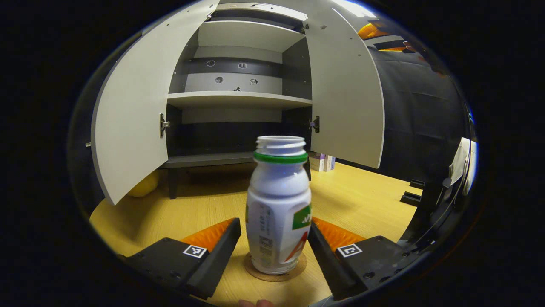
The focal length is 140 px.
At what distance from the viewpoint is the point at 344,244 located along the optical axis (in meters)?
0.08

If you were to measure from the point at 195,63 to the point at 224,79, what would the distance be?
0.20 metres

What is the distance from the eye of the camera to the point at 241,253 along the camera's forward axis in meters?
0.19

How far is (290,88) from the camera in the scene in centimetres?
58.6

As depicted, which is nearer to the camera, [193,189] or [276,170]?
[276,170]

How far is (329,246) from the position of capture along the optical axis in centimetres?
7.9

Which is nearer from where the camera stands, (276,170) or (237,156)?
(276,170)

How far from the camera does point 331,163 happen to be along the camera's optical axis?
63.0 centimetres

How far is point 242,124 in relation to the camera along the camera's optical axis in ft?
1.99

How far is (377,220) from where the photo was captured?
9.49 inches

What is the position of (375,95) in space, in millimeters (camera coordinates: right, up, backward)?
(250, 164, -228)

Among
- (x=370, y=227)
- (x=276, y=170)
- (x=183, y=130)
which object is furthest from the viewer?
(x=183, y=130)

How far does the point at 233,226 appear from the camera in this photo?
0.401ft

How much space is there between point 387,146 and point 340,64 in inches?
21.28

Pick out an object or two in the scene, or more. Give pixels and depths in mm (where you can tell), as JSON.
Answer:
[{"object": "yellow ball", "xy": [144, 187]}, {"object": "round cork coaster", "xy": [298, 267]}, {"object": "cabinet", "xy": [238, 100], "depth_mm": 397}, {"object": "white bottle", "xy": [279, 213], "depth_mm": 87}, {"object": "table", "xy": [362, 200], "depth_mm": 353}]

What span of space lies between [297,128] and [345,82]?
0.29 meters

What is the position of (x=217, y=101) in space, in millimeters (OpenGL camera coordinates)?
(-180, 200, -389)

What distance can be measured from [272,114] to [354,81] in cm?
45.4
